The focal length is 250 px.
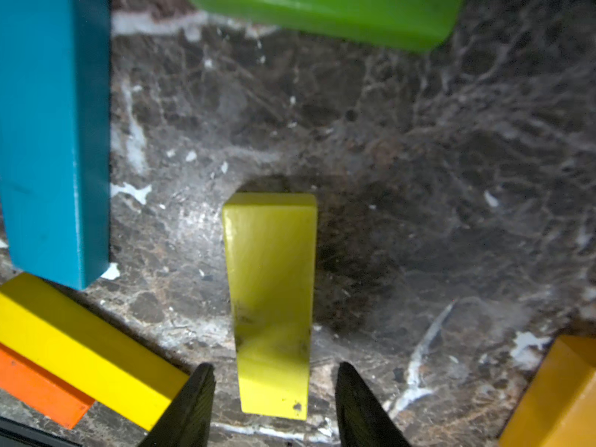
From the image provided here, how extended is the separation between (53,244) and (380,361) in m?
0.132

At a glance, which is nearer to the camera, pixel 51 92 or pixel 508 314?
pixel 51 92

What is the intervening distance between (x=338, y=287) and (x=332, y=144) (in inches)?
1.94

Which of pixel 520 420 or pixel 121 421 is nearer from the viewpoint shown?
pixel 520 420

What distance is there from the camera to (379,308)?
0.329 feet

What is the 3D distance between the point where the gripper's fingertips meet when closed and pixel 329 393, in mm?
41

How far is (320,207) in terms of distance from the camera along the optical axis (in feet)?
0.284

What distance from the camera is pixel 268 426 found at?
131 millimetres

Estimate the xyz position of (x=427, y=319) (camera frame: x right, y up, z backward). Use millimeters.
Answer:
(49, -34, -101)

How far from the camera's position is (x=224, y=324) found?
0.353ft

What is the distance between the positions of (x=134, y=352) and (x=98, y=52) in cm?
11.2

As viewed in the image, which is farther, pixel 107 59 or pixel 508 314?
pixel 508 314

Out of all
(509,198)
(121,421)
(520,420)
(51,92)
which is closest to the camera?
(51,92)

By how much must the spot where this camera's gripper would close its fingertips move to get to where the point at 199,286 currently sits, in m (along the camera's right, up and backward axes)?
(-0.032, 0.027, -0.007)

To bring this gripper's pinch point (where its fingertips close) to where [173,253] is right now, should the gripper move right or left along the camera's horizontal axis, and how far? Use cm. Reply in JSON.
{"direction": "left", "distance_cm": 4.0}

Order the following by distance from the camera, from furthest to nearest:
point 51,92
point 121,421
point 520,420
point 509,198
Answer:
point 121,421
point 520,420
point 509,198
point 51,92

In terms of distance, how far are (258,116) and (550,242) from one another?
3.94 inches

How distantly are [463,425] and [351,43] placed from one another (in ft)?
0.505

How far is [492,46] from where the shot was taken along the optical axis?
7.0 centimetres

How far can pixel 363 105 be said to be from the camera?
7.5 cm

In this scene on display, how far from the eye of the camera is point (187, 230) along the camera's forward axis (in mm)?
92

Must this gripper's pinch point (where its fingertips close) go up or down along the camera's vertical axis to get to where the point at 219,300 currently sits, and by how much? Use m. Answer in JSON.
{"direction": "up", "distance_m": 0.022}

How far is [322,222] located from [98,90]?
7.9cm

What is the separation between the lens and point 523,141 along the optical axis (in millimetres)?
78

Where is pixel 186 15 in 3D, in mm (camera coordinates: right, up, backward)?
(-31, 54, -68)

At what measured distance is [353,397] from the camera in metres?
0.076

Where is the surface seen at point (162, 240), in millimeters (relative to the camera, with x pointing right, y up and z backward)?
(-53, -6, -93)
